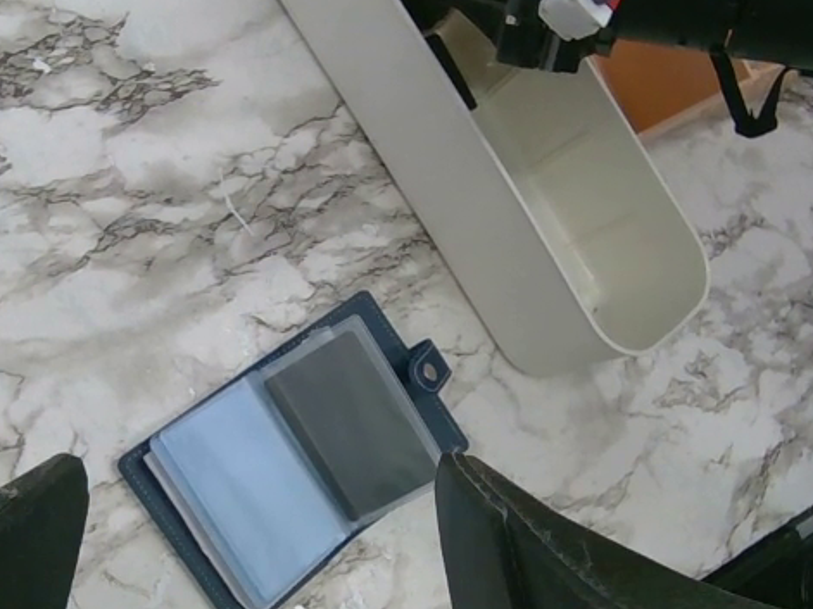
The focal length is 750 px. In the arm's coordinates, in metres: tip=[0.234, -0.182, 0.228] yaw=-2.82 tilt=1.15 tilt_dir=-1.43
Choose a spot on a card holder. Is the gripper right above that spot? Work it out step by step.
Card holder: pixel (311, 385)
Where the gripper would land: (106, 522)
Error right in the picture ≈ 0.093 m
Error up in the picture ≈ 0.066 m
Picture right, in the arm's axes = (cos(yaw), sin(yaw)) = (cos(-2.82), sin(-2.82)) = (-0.949, -0.316)
Picture up, in the arm's axes = (-sin(yaw), cos(yaw)) = (0.316, -0.949)
Move = error right × picture right + error up × picture up = 0.093 × (-0.949, -0.316) + 0.066 × (0.316, -0.949) = (-0.067, -0.092) m
Goal = tip + move = (0.234, -0.182) + (-0.067, -0.092) = (0.167, -0.274) m
Distance to move = √((-0.067)² + (-0.092)²) = 0.114 m
Lined up (within 0.02 m)? 0.114 ≥ 0.02, so no
